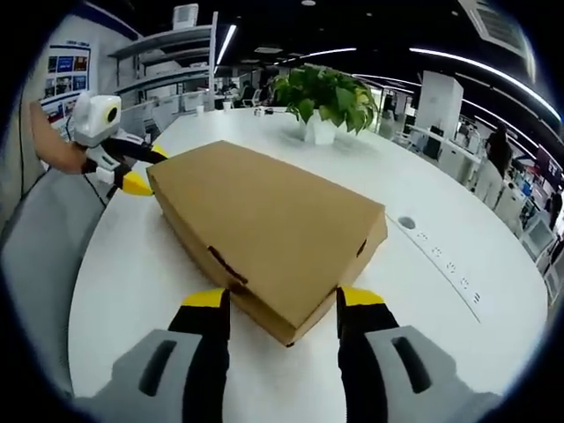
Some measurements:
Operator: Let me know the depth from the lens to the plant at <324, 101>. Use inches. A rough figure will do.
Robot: 19
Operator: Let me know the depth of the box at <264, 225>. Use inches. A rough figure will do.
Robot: 6
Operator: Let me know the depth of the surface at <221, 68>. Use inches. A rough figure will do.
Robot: 179
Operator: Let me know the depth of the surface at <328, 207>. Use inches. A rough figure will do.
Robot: 6
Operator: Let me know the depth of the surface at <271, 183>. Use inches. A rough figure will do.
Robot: 7
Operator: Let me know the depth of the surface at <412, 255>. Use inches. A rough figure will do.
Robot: 9
